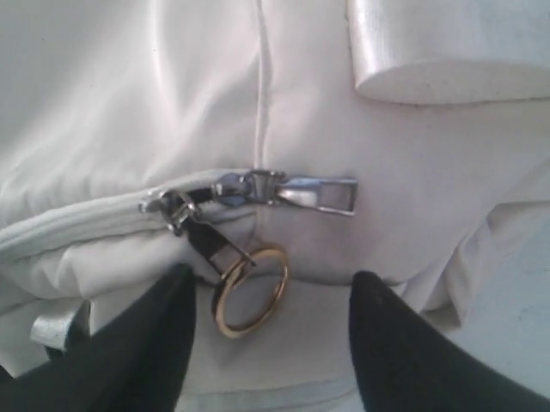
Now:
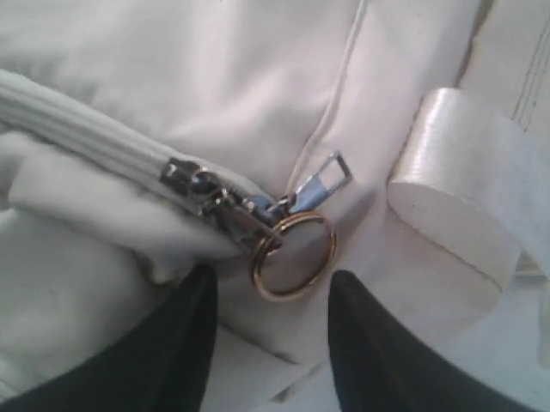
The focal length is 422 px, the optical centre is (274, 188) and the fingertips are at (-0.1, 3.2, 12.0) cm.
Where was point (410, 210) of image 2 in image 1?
[426, 91]
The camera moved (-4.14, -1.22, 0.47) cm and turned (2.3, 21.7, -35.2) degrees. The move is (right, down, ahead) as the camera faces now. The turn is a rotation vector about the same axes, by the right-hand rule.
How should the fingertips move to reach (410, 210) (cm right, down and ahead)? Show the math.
In image 1: (426, 91)
Lens distortion: small
Without the rotation = (426, 91) rotated by (-2.3, -21.7, 35.2) degrees = (289, 166)
Parallax in x = 289 - 410 = -121 px
Pixels from centre = 289 - 274 = 15 px
Depth = (focal length * move right - pixels from centre * move ahead) / parallax = (422 * (-4.14) - 15 * 0.47) / (-121) = (-1747.08 - 7.05) / (-121) = -1754.13 / (-121) = 14.5 cm
Right of the camera = (x - centre x) * depth / focal length = (410 - 274) * 14.5 / 422 = 4.7 cm
Down from the camera = (y - centre y) * depth / focal length = (210 - 188) * 14.5 / 422 = 0.8 cm
From the fingertips = (right, down, depth) - fingertips = (4.7, 0.8, 14.5) - (-0.1, 3.2, 12.0) = (4.8, -2.4, 2.5) cm
Would closing now pinch that exact spot? no
